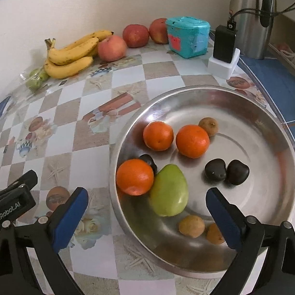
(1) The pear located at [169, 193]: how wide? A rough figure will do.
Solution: About 4 cm, judging by the image.
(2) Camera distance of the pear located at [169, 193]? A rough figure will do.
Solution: It's roughly 13 cm from the lens.
